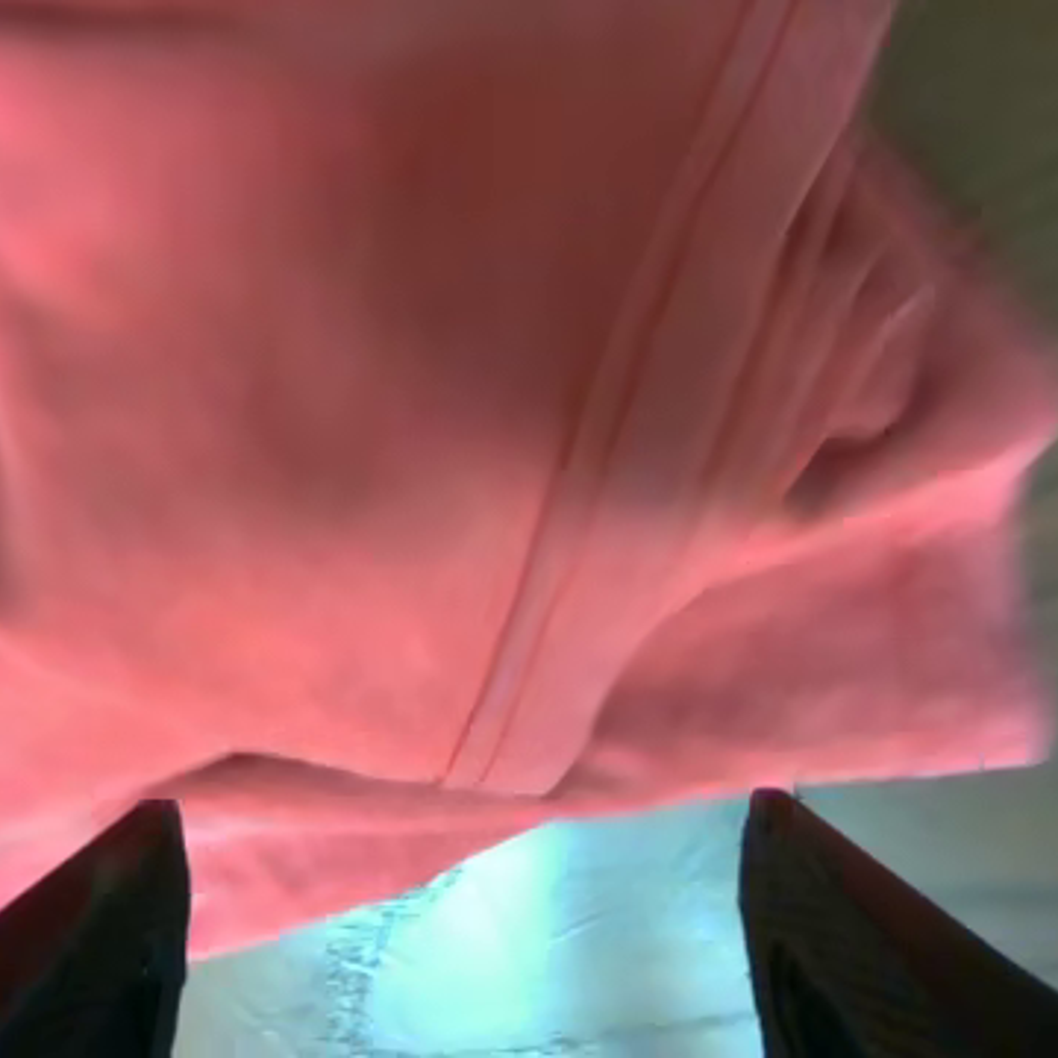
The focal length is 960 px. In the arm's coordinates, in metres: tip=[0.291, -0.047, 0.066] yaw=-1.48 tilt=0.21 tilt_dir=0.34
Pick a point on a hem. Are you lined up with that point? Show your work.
Hem: pixel (562, 609)
Spot straight below the gripper: (480, 645)
Offset right in the picture ≈ 0.014 m
Offset up in the picture ≈ 0.007 m
Picture right, in the arm's axes = (cos(yaw), sin(yaw)) = (cos(-1.48), sin(-1.48)) = (0.091, -0.996)
Picture up, in the arm's axes = (-sin(yaw), cos(yaw)) = (0.996, 0.091)
Move = offset right × picture right + offset up × picture up = 0.014 × (0.091, -0.996) + 0.007 × (0.996, 0.091) = (0.008, -0.013) m
Goal = tip + move = (0.291, -0.047) + (0.008, -0.013) = (0.299, -0.060) m
Distance to move = √(0.008² + (-0.013)²) = 0.015 m
Lined up (within 0.02 m)? 0.015 < 0.02, so yes
